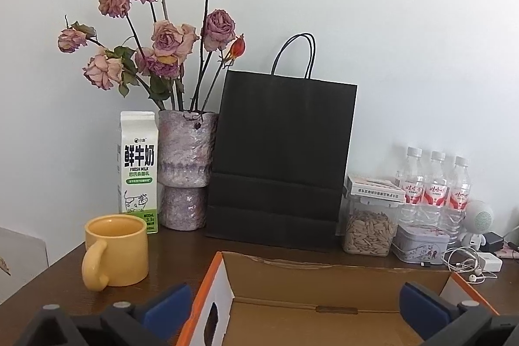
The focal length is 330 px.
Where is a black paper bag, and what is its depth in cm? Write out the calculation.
Location: (281, 157)
Endpoints: (217, 129), (348, 147)
Size in the image = sqrt((348 - 217)^2 + (147 - 129)^2) = 132 px
Physical size: about 24.3 cm
Depth = focal length * physical size / size in the image = 330 * 24.3 / 132 = 60.8 cm
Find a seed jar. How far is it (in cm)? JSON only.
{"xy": [368, 229], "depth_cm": 61.7}
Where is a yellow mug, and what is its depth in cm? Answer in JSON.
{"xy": [117, 249], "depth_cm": 37.5}
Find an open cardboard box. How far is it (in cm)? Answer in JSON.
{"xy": [320, 332], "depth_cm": 36.9}
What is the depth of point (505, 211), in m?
0.731
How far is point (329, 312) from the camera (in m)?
0.413
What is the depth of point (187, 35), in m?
0.457
